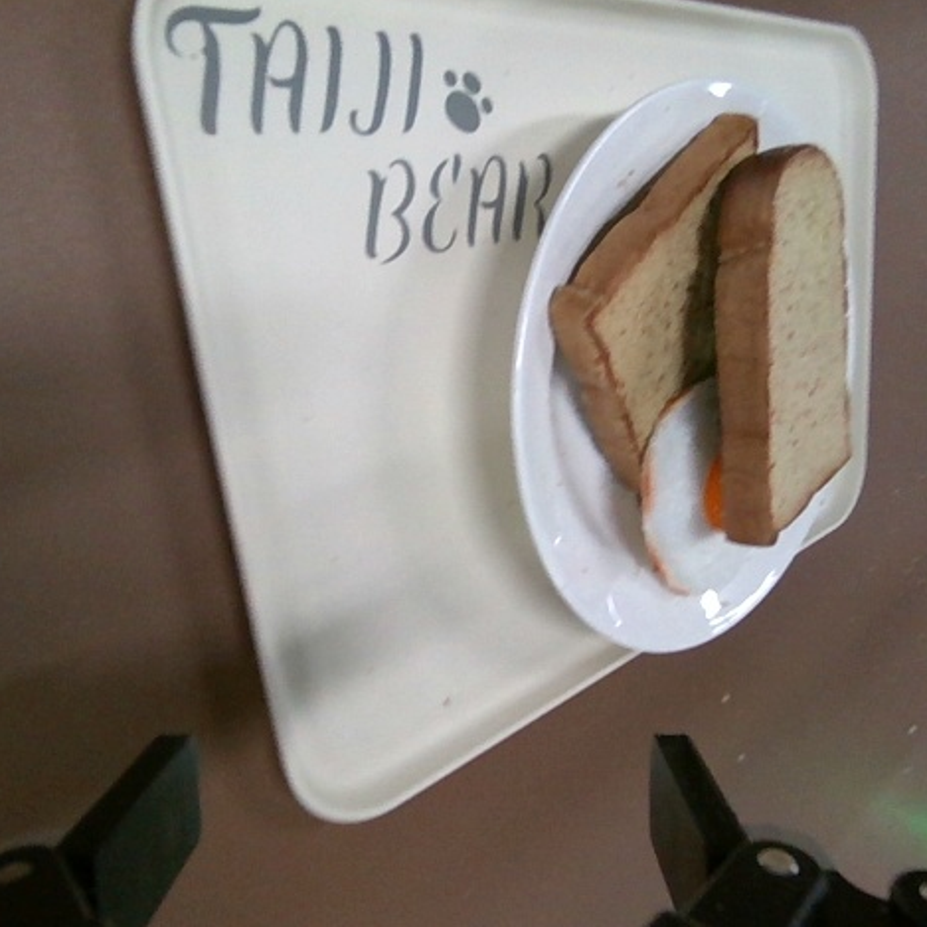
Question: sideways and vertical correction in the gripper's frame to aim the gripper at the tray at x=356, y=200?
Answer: Shift 2.5 cm left and 13.4 cm up.

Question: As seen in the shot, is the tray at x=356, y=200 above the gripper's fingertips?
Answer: Yes.

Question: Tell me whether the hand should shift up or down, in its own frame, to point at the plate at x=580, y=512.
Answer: Go up.

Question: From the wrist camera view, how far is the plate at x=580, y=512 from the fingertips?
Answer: 14.3 cm away.

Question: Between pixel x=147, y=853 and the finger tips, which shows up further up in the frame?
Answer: In the frame, the finger tips appear further up.

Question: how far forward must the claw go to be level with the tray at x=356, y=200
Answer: 7.6 cm.

